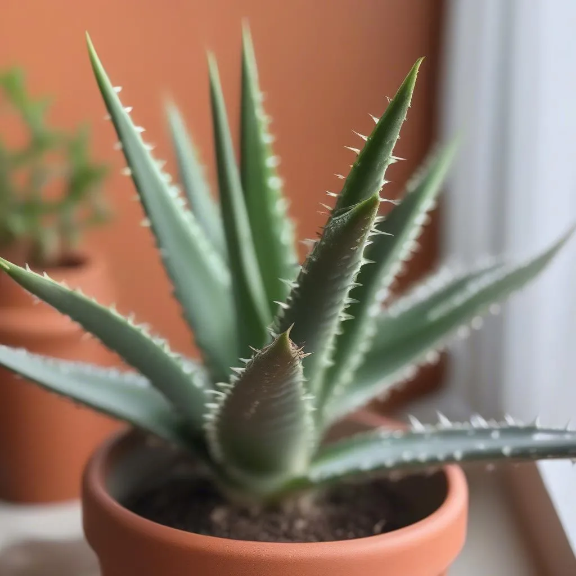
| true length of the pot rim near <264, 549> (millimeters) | 132 |
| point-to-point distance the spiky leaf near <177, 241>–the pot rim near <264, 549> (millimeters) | 123 |
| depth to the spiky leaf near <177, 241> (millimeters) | 425 |
